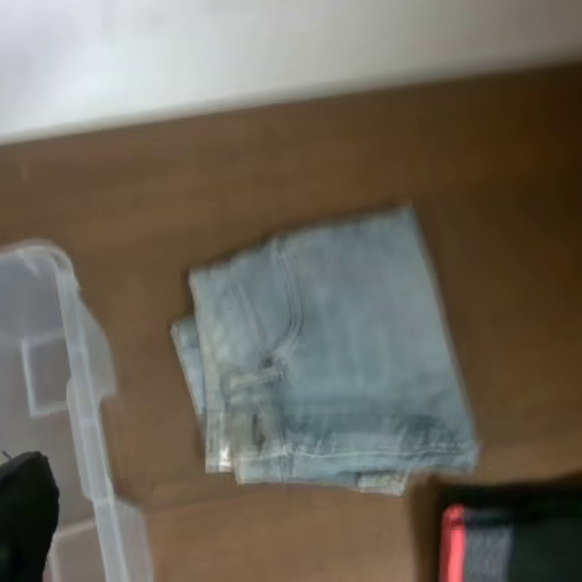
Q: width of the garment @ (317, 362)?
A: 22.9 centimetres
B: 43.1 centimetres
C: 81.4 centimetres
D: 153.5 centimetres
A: A
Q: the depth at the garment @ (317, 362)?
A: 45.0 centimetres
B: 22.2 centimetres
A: A
